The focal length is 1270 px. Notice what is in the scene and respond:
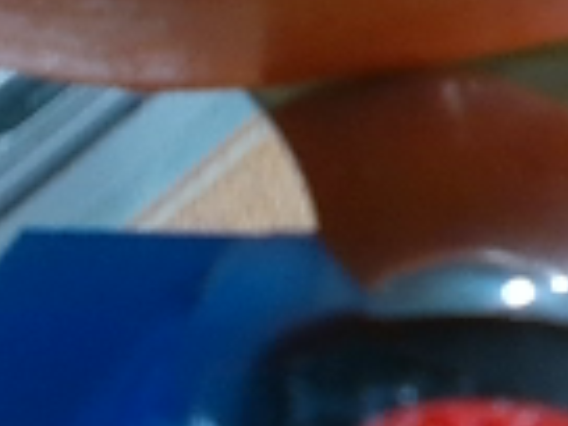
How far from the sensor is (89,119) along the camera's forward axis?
0.35 m

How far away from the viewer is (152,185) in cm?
37.6

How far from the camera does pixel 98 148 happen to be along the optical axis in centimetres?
36.2

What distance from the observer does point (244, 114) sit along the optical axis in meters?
0.39
